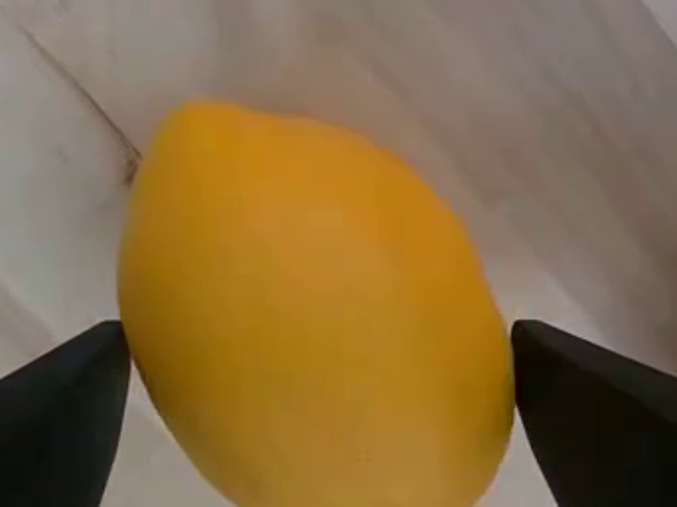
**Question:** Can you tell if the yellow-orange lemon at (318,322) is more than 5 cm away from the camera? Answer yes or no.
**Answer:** Yes

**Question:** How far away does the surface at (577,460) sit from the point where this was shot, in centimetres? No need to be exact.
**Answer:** Approximately 9 cm

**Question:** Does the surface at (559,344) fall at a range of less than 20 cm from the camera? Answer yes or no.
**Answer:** Yes

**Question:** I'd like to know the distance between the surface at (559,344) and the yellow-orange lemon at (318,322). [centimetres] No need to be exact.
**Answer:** Approximately 4 cm

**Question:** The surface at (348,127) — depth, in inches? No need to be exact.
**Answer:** Approximately 5 in

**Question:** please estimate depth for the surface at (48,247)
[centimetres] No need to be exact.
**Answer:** Approximately 14 cm

